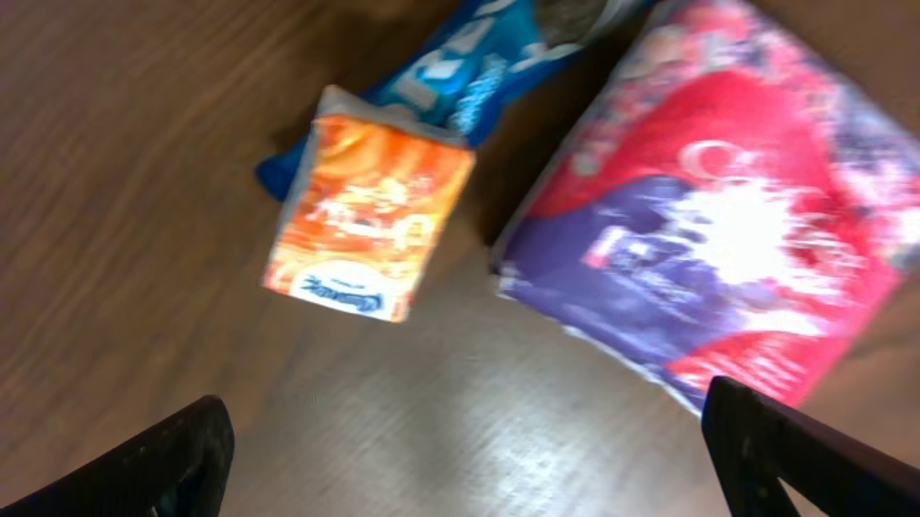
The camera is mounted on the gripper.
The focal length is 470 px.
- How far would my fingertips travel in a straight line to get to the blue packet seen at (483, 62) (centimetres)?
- 13 centimetres
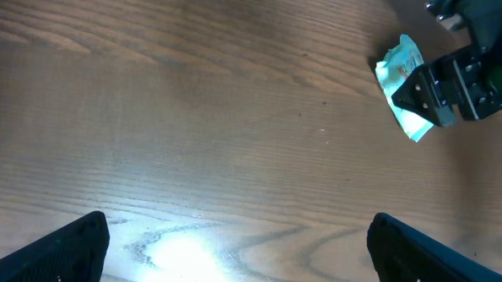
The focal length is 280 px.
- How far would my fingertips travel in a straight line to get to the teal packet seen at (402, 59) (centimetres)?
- 36 centimetres
